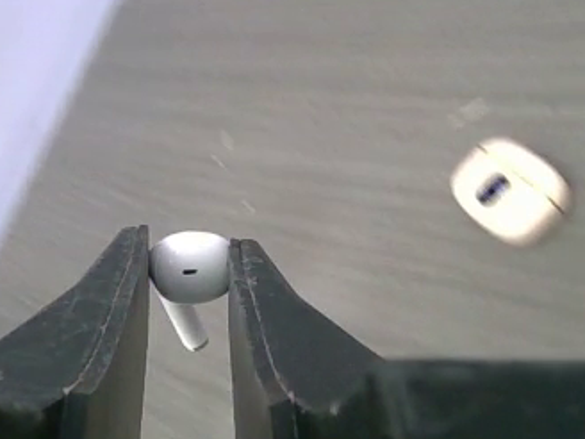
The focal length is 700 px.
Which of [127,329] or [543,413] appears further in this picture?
[127,329]

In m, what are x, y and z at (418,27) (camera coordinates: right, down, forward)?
(0.082, -0.128, 0.471)

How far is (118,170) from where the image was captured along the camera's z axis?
0.591 m

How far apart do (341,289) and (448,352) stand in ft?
0.246

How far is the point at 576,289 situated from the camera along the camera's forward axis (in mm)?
355

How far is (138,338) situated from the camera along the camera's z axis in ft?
0.367

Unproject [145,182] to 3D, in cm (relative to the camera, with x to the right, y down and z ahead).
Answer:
(-12.1, -3.0, 56.4)

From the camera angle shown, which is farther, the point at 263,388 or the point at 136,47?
the point at 136,47

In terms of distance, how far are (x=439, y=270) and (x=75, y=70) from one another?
466 millimetres

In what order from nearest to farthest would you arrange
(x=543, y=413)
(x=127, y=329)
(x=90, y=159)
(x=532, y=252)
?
(x=543, y=413) → (x=127, y=329) → (x=532, y=252) → (x=90, y=159)

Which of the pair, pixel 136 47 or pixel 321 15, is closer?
pixel 321 15

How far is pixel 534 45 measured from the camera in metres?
0.418

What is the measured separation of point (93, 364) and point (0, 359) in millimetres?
11

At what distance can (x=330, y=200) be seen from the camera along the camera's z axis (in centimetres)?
45.5

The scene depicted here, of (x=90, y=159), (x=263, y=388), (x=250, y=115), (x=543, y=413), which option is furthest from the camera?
(x=90, y=159)

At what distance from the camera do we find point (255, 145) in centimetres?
51.1

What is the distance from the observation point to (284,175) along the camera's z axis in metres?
0.484

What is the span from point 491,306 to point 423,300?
0.036 m

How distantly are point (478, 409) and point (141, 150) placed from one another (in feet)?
1.873

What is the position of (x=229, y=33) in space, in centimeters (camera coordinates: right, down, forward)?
(-5.4, -15.7, 58.0)

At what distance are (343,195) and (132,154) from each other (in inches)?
8.70

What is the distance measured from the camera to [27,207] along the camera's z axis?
64.9 cm

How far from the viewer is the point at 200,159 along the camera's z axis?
21.21 inches
